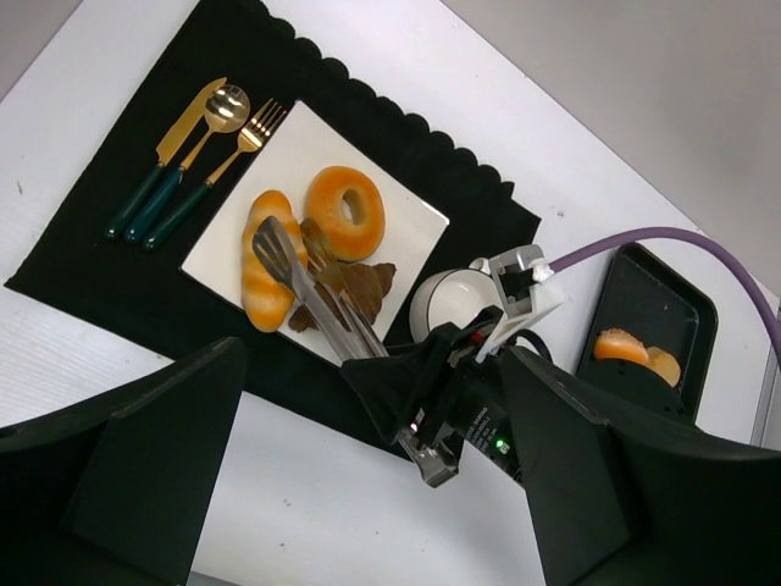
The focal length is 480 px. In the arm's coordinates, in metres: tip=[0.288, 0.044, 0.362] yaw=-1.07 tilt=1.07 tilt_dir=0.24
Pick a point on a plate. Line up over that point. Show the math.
Plate: at (305, 145)
Going straight down, the gripper lands at: (229, 355)
Error right in the image: about 0.061 m
Error up in the image: about 0.216 m
Image right, in the arm's axes = (cos(yaw), sin(yaw)) = (cos(-1.07), sin(-1.07)) = (0.480, -0.877)
Image up, in the arm's axes = (-sin(yaw), cos(yaw)) = (0.877, 0.480)
Move = error right * image right + error up * image up = 0.061 * (0.480, -0.877) + 0.216 * (0.877, 0.480) = (0.219, 0.050) m
New position = tip + move = (0.288, 0.044) + (0.219, 0.050) = (0.507, 0.094) m
Distance to move = sqrt(0.219^2 + 0.050^2) = 0.225 m
Lined up before the move (within 0.02 m)? 0.225 >= 0.02, so no
